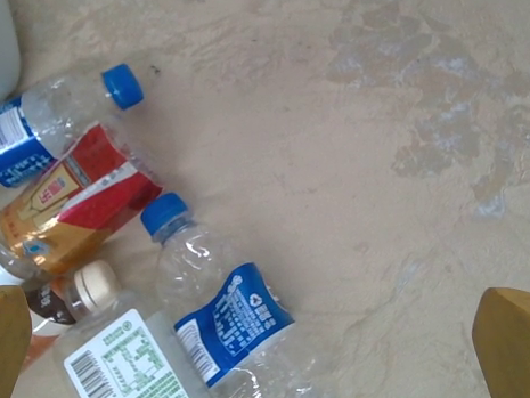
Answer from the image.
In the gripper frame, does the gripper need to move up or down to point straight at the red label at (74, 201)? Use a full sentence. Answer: In the gripper frame, the vertical direction toward the red label at (74, 201) is down.
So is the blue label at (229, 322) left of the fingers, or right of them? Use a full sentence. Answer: From the hand's current position, the blue label at (229, 322) is to the left.
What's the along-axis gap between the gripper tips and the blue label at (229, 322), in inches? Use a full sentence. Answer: Along the tool axis, the blue label at (229, 322) sits beyond the tool tip by 4.2 inches.
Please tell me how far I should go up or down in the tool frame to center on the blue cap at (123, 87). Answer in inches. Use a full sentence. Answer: The up/down move of the end effector in its own frame that lines it up with the blue cap at (123, 87) is 1.2 inches down.
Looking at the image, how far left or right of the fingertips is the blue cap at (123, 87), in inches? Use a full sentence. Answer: The sideways correction needed to align the end effector with the blue cap at (123, 87) is 3.5 inches to the left.
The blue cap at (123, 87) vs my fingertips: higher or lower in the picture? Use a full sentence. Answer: In the picture, the blue cap at (123, 87) appears higher than the fingertips.
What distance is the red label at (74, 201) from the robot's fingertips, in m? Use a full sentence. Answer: Right now, the red label at (74, 201) is 0.205 meters from the gripper tips.
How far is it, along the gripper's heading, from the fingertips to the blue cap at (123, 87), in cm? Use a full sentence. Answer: Ignoring sideways offset, the blue cap at (123, 87) is ahead of the fingertips along the tool axis by 22.6 centimeters.
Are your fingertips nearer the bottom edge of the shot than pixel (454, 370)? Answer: No.
